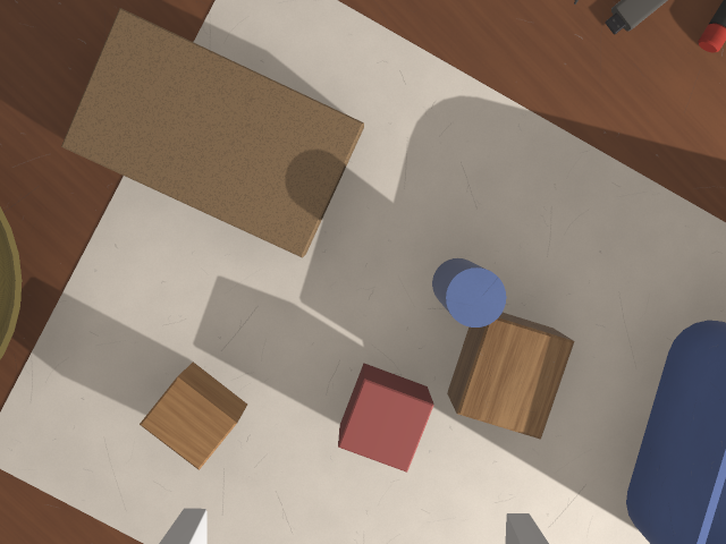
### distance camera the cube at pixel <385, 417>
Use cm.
34.3 cm.

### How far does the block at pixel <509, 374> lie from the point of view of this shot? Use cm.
33.8 cm.

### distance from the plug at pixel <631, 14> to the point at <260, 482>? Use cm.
31.0 cm.

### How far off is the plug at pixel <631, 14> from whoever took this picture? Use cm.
35.5 cm.

